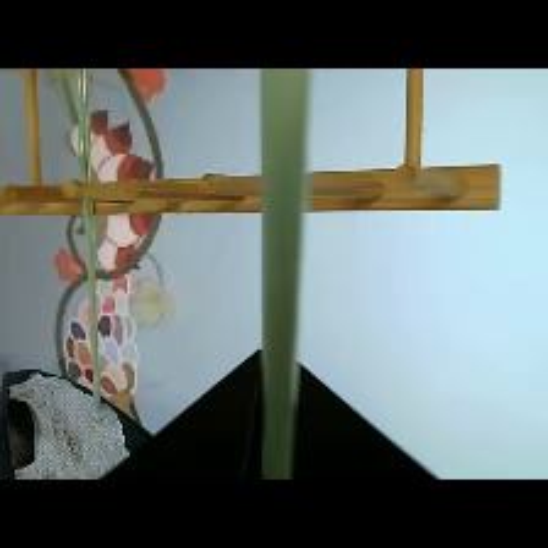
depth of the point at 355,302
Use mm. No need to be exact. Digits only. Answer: 310
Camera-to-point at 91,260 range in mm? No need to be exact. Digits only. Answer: 410
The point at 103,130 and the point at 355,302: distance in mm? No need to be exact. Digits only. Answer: 209
